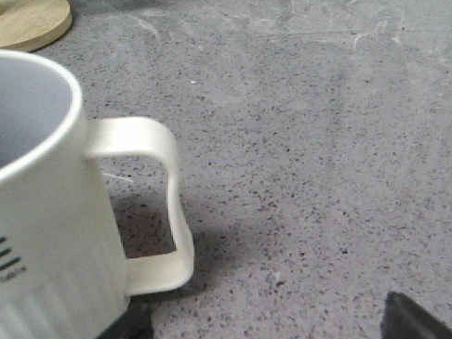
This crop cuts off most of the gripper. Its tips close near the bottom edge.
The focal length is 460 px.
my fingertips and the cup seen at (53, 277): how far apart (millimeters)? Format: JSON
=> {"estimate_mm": 71}
